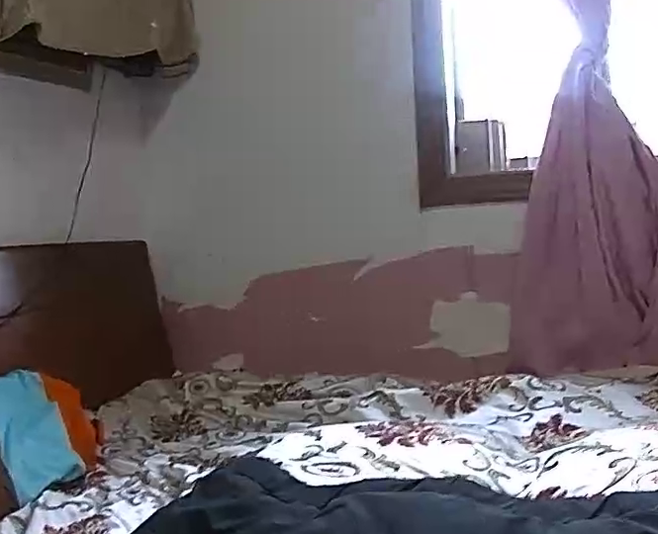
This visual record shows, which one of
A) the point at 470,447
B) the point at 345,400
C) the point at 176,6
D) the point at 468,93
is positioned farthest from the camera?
the point at 176,6

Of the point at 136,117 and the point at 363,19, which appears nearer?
the point at 363,19

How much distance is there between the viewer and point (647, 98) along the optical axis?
1406 millimetres

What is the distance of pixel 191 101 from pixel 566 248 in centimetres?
124.3

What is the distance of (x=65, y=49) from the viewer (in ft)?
4.929

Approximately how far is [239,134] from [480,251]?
2.672 ft

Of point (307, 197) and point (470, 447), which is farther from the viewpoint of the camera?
point (307, 197)

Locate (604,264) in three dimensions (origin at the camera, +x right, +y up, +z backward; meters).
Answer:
(0.647, 0.024, -1.356)

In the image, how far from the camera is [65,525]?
0.874 metres

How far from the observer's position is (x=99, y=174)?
177.2cm

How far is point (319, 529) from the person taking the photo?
411mm

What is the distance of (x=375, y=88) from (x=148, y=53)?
74.2 centimetres

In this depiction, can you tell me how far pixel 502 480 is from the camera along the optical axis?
786mm

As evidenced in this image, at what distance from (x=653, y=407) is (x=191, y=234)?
1421mm

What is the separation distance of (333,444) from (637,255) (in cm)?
90.1

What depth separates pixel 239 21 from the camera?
184.8 cm

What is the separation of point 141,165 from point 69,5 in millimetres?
633

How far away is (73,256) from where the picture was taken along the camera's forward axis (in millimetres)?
1580

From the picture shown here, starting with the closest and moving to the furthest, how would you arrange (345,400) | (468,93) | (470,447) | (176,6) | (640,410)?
(470,447) → (640,410) → (345,400) → (468,93) → (176,6)

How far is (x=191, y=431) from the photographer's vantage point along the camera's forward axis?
1.414m

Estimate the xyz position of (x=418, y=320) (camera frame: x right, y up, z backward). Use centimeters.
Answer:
(23.8, -14.4, -161.8)

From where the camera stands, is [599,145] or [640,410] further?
[599,145]

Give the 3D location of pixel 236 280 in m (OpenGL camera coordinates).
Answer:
(-0.279, -0.033, -1.843)
